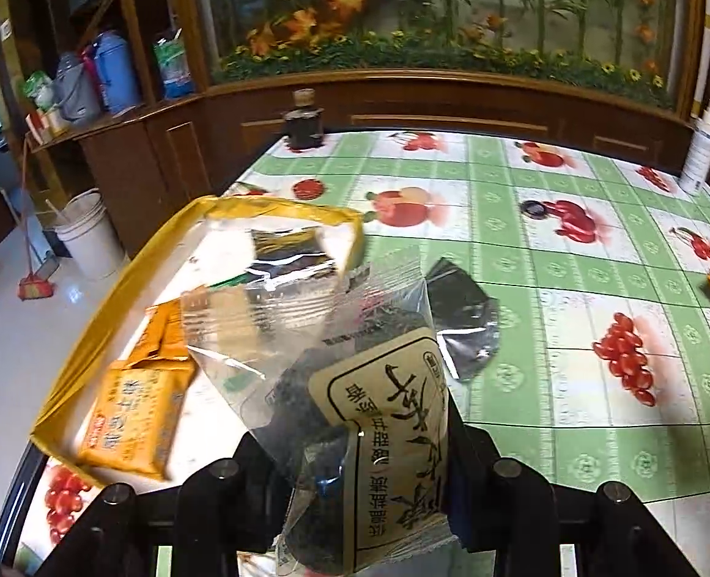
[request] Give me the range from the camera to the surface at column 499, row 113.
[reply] 1.092 m.
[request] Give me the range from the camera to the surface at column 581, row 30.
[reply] 0.889 m.
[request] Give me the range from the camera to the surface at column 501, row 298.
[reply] 0.304 m.
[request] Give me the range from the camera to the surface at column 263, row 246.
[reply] 0.321 m.
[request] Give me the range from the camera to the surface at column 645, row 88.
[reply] 0.900 m.
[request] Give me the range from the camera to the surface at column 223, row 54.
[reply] 1.168 m.
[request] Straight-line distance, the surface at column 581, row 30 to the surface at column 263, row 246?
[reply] 1.334 m.
